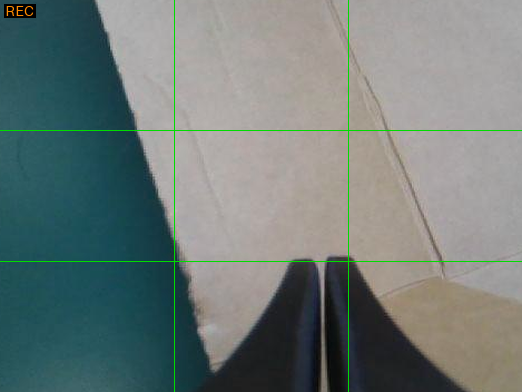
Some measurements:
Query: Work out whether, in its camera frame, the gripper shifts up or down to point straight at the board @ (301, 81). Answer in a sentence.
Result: The answer is up.
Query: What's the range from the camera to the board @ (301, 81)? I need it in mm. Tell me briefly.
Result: About 216 millimetres.
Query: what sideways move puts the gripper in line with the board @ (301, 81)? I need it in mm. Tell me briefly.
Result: About 7 millimetres left.
